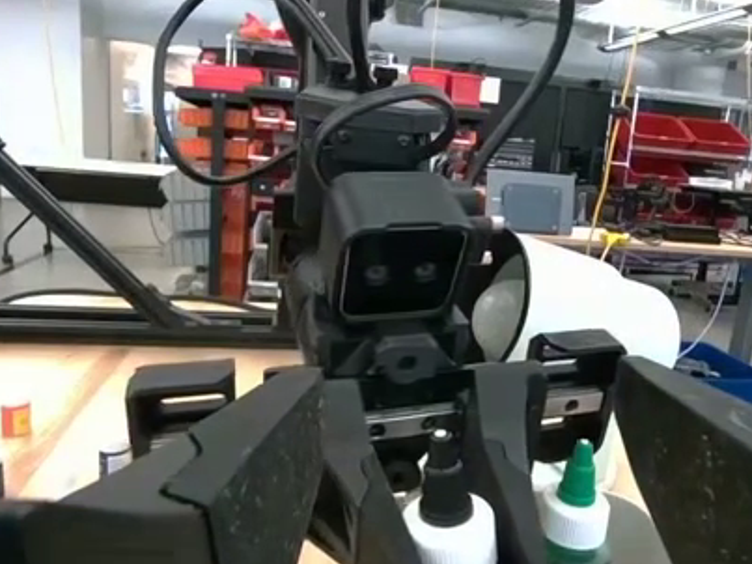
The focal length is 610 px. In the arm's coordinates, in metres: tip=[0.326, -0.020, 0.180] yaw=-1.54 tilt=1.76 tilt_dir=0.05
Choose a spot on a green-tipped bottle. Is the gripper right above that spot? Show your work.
Green-tipped bottle: at (571, 510)
Where the gripper would land: below the image
Error right in the image ≈ 0.055 m
Error up in the image ≈ 0.109 m
Image right, in the arm's axes = (cos(yaw), sin(yaw)) = (cos(-1.54), sin(-1.54)) = (0.031, -1.000)
Image up, in the arm's axes = (-sin(yaw), cos(yaw)) = (1.000, 0.031)
Move = error right * image right + error up * image up = 0.055 * (0.031, -1.000) + 0.109 * (1.000, 0.031) = (0.111, -0.052) m
New position = tip + move = (0.326, -0.020) + (0.111, -0.052) = (0.437, -0.072) m
Distance to move = sqrt(0.111^2 + (-0.052)^2) = 0.123 m
Lined up (within 0.02 m)? 0.123 >= 0.02, so no
